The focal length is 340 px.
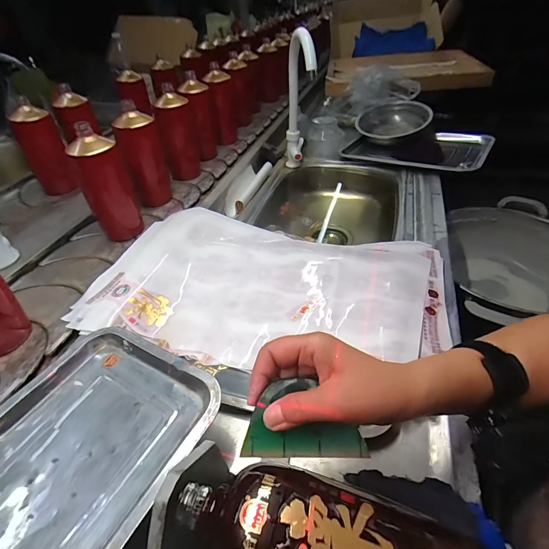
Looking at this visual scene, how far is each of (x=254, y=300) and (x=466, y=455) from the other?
33.2 cm

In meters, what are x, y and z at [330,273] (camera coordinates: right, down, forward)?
(0.092, -0.002, 0.553)

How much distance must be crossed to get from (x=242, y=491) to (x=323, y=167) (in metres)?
0.846

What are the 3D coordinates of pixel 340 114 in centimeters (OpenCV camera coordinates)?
(21.6, -52.5, 111.3)

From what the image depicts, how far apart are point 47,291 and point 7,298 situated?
0.098 m

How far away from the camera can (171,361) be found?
38.4 cm

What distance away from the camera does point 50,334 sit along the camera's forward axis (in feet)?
1.588

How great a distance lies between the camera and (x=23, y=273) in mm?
602

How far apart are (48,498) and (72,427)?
6.4cm

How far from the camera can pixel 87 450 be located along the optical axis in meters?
0.335

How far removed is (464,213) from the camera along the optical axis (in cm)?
81.5

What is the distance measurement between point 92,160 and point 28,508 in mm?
492

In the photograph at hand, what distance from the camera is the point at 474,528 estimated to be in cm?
25.3

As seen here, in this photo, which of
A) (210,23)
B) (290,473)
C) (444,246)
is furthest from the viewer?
(210,23)

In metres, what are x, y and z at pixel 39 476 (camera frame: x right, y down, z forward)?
(-0.223, 0.192, 0.322)

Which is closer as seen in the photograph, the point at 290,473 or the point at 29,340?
the point at 290,473

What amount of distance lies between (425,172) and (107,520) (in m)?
0.860

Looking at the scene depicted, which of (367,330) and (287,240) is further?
(287,240)

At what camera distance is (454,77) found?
1104 millimetres

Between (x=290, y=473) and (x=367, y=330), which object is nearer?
(x=290, y=473)

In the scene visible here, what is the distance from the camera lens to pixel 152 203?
2.461 feet

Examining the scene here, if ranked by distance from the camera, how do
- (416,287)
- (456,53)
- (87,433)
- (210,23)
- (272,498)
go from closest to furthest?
(272,498)
(87,433)
(416,287)
(456,53)
(210,23)

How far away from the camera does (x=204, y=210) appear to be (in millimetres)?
704
